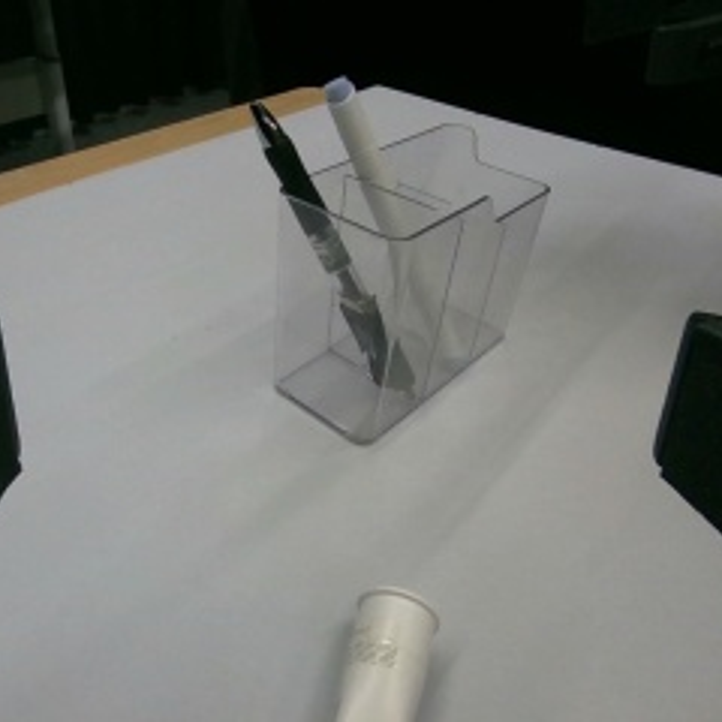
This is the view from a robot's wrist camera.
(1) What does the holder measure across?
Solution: 5.8 inches
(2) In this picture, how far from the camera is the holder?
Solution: 9.5 inches
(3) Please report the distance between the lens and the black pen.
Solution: 10.0 inches
